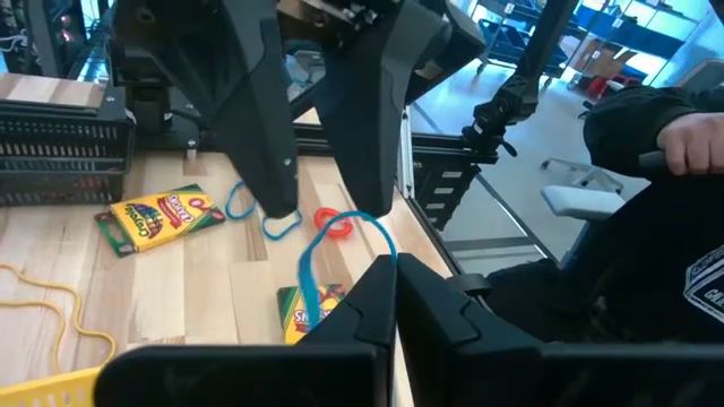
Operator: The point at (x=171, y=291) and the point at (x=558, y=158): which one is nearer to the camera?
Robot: The point at (x=171, y=291).
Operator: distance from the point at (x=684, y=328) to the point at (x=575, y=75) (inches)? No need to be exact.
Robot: Roughly 204 inches.
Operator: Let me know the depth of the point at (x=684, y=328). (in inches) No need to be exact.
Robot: Roughly 24 inches.
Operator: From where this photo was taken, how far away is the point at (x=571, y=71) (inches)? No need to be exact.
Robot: Roughly 190 inches.
